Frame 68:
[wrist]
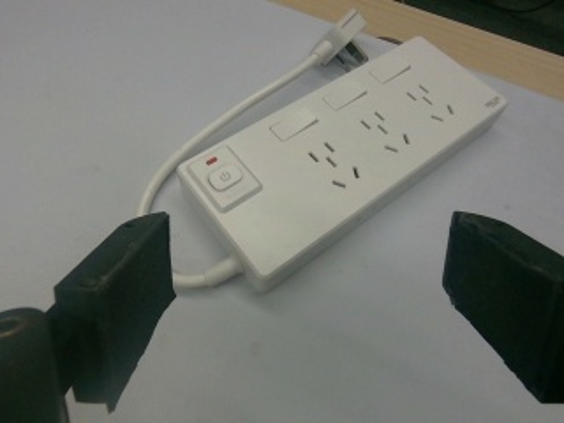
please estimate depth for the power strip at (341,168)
About 0.226 m.
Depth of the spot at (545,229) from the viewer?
Estimated at 0.247 m.
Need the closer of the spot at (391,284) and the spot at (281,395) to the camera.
Should be the spot at (281,395).
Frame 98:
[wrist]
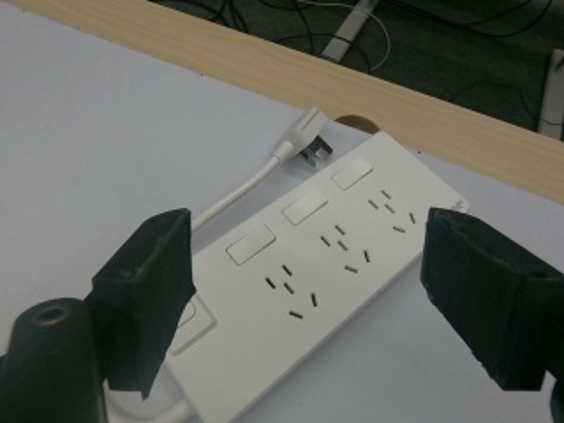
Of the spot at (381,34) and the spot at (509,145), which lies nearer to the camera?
The spot at (509,145) is the nearer one.
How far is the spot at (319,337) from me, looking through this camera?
Roughly 0.209 m.
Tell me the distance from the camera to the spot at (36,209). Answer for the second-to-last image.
It's 0.229 m away.
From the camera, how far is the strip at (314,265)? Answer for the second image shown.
About 0.229 m.
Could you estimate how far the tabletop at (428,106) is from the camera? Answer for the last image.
That's 0.376 m.
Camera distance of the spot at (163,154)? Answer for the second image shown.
Somewhere near 0.294 m.
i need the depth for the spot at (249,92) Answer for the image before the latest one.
About 0.286 m.
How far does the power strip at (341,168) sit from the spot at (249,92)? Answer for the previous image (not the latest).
Best guess: 0.106 m.
